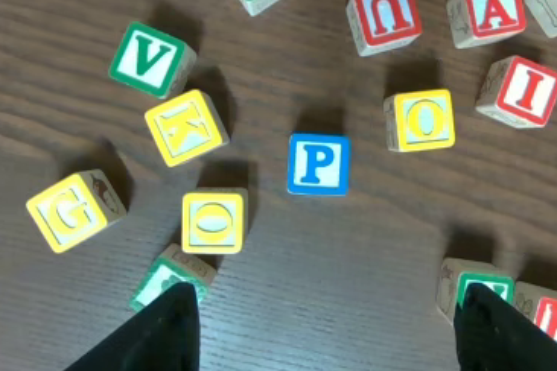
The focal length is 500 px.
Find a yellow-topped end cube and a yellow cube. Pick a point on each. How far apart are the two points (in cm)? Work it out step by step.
Yellow-topped end cube: at (215, 207), depth ≈ 24.5 cm
Yellow cube: at (75, 207), depth ≈ 24.0 cm
Gap in the image plane ≈ 6.8 cm
Depth gap = 24.5 - 24.0 = 0.5 cm
Straight-line distance = sqrt(gap in the image plane^2 + depth gap^2) = sqrt(6.8^2 + 0.5^2) = 6.8 cm
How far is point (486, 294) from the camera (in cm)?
8.6
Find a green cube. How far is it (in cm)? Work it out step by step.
Position in the image: (154, 61)
Opposite edges: (119, 47), (186, 77)
Apparent size = sqrt((186 - 119)^2 + (77 - 47)^2) = 73 px
Physical size ≈ 3.5 cm
Depth = focal length * physical size / apparent size = 500 * 3.5 / 73 = 24.0 cm
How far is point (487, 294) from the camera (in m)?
0.09
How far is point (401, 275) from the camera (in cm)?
28.2
